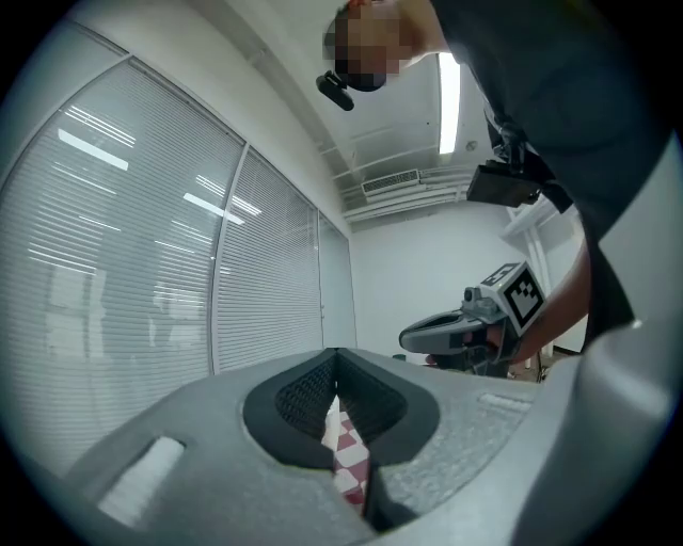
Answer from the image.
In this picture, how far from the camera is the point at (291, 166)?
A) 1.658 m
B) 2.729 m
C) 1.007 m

A) 1.658 m

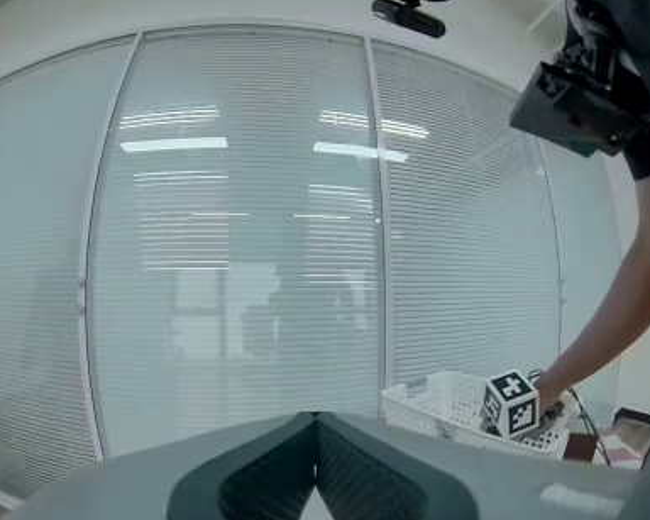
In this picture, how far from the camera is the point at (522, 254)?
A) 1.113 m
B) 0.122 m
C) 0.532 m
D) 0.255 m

A) 1.113 m

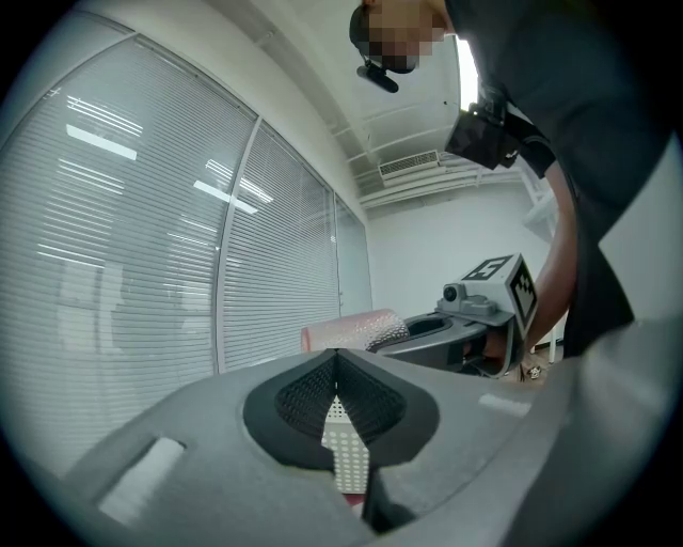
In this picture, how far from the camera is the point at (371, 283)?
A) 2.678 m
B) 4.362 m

A) 2.678 m

